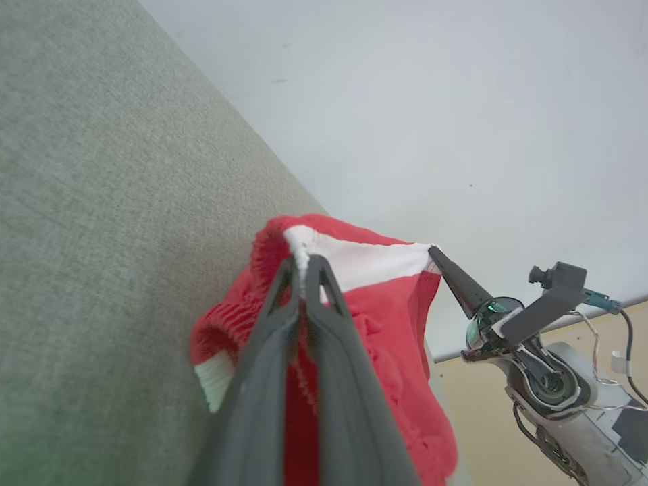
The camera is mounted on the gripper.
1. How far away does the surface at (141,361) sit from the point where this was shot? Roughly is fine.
10 cm
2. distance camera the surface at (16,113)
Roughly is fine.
9 cm
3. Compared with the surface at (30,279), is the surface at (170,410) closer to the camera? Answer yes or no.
no
